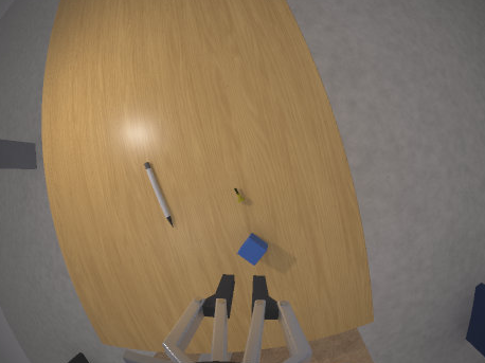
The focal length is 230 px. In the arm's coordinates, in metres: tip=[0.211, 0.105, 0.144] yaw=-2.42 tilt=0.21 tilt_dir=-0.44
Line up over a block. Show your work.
Block: pixel (253, 249)
Where the gripper would land: (262, 225)
Gap right in the picture ≈ -0.010 m
Gap up in the picture ≈ -0.031 m
Picture right, in the arm's axes = (cos(yaw), sin(yaw)) = (cos(-2.42), sin(-2.42)) = (-0.751, -0.661)
Picture up, in the arm's axes = (-sin(yaw), cos(yaw)) = (0.661, -0.751)
Move = gap right · picture right + gap up · picture up = -0.010 · (-0.751, -0.661) + (-0.031) · (0.661, -0.751) = (-0.013, 0.030) m
Goal = tip + move = (0.211, 0.105) + (-0.013, 0.030) = (0.198, 0.135) m
Distance to move = √((-0.013)² + 0.030²) = 0.033 m
Lined up before the move (within 0.02 m)? 0.033 ≥ 0.02, so no
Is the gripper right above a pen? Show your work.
Pen: pixel (158, 193)
Where the gripper would land: (262, 225)
Gap right in the picture ≈ -0.181 m
Gap up in the picture ≈ 0.047 m
Picture right, in the arm's axes = (cos(yaw), sin(yaw)) = (cos(-2.42), sin(-2.42)) = (-0.751, -0.661)
Picture up, in the arm's axes = (-sin(yaw), cos(yaw)) = (0.661, -0.751)
Move = gap right · picture right + gap up · picture up = -0.181 · (-0.751, -0.661) + 0.047 · (0.661, -0.751) = (0.167, 0.084) m
Goal = tip + move = (0.211, 0.105) + (0.167, 0.084) = (0.378, 0.189) m
Distance to move = √(0.167² + 0.084²) = 0.187 m
Lined up (within 0.02 m)? 0.187 ≥ 0.02, so no
